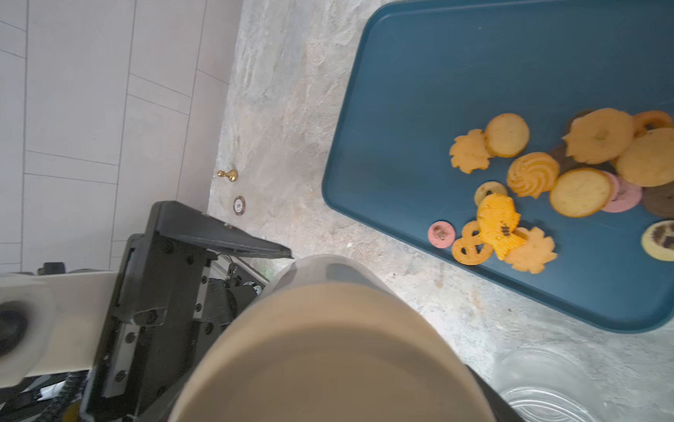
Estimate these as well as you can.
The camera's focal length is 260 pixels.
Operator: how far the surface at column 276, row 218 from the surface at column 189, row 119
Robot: Approximately 34.2 cm
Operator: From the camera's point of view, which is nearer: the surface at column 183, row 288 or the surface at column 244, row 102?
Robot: The surface at column 183, row 288
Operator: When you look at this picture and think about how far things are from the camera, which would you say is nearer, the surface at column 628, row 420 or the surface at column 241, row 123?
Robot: The surface at column 628, row 420
